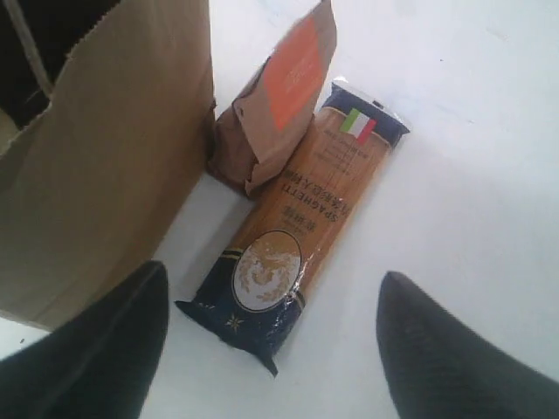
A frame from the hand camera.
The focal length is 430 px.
How far off is the surface at (79,216) from whoever took this picture, in centimetres? Round it. Answer: 24 cm
the depth at the pouch at (274,113), in centimetres? Round it. Answer: 32 cm
How far is the surface at (148,175) from where the picture was taken, in centimetres? Round it. Answer: 30 cm
For this image, determine the depth of the surface at (540,385). Answer in centimetres. Round it. Answer: 6 cm
Report the depth value at the surface at (497,285). Answer in centimetres. Round it. Answer: 43 cm
